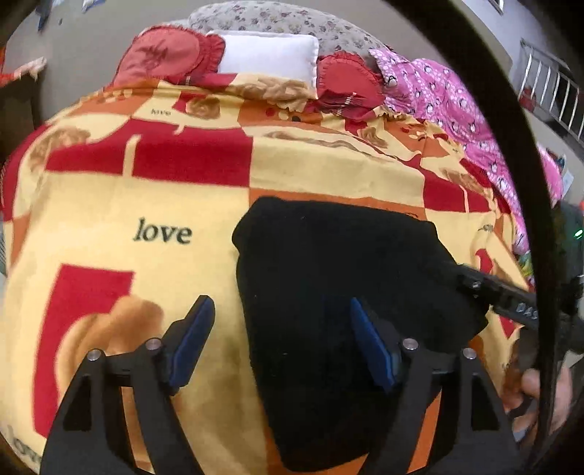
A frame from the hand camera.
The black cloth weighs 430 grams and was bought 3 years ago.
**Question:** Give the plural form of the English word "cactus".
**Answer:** The plural of "cactus" is "cacti" or "cactuses".

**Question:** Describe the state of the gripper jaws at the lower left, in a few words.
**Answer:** Open and empty

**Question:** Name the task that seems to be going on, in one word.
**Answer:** Folding

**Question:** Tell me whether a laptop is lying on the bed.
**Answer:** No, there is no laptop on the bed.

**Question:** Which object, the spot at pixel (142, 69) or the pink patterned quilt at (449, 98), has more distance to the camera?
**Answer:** The pink patterned quilt at (449, 98)

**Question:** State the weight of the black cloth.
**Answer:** The black cloth weighs 430 grams.

